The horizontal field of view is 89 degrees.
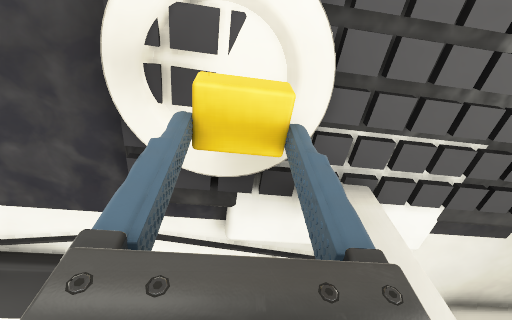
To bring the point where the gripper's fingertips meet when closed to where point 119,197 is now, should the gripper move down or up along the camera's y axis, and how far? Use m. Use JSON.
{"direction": "down", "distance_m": 0.032}

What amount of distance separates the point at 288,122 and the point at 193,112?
5.7 centimetres

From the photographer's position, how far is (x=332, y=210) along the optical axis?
9.7 cm

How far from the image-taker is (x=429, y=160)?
294 mm

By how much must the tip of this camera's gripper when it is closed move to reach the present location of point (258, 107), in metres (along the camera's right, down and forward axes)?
(0.011, -0.011, -0.015)

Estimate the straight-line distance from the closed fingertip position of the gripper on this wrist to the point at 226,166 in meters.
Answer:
0.108

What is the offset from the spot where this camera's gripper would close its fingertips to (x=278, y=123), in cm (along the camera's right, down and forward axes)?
(2.4, -0.3, -0.8)

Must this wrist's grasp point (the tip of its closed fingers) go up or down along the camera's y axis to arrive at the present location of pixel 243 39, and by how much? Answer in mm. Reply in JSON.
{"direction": "up", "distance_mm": 82}

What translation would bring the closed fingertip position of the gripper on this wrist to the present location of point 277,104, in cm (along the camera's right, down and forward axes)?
(2.3, -1.3, -1.5)

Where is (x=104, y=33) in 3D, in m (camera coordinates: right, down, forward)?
(-0.123, -0.102, 0.210)

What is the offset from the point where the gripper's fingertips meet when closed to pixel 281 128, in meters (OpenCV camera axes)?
(0.026, 0.000, -0.006)

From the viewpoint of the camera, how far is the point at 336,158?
11.29 inches

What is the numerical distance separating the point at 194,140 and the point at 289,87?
2.64 inches

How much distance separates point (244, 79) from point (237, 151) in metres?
0.045

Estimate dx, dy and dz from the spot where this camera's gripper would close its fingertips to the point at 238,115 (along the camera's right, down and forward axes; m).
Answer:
(0.000, -0.007, -0.012)

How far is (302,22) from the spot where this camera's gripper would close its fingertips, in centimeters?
10.6

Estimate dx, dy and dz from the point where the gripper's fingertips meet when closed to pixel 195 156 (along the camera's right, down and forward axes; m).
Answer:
(-0.052, 0.016, 0.098)

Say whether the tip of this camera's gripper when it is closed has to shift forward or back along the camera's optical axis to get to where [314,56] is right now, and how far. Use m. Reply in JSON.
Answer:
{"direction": "forward", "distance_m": 0.048}

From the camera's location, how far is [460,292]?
0.512 metres

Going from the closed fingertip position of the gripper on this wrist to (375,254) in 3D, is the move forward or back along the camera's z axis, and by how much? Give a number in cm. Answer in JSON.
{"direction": "back", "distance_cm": 8.7}
